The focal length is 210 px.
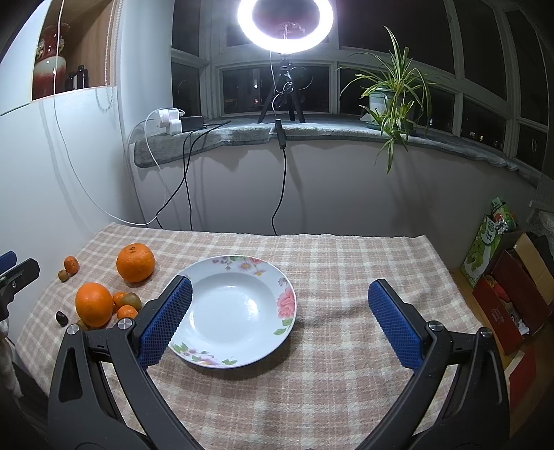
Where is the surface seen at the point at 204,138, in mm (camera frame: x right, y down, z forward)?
(-187, -201, 490)

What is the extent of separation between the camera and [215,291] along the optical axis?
0.291 metres

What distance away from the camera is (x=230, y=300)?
0.919 feet

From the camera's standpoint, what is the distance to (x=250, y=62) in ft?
3.200

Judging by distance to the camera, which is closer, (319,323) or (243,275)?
(319,323)

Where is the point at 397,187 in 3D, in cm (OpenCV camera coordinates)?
(31.4, -8.2, 50.0)

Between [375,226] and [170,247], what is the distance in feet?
1.719

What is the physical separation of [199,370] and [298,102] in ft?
1.941

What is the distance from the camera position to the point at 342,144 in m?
0.467

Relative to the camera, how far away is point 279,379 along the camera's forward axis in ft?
0.599

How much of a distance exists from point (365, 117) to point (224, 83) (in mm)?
847

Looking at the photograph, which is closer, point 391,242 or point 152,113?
point 391,242

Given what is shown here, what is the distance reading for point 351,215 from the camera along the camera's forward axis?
557mm

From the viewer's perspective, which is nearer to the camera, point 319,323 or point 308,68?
point 319,323

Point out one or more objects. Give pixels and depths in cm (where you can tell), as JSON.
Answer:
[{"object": "potted plant", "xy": [387, 93]}, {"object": "lit ring light", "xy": [284, 24]}, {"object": "floral plate", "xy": [262, 270], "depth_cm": 30.1}]

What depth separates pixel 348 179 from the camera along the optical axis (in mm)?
510

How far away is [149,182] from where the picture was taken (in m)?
0.575

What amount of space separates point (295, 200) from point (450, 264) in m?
0.646
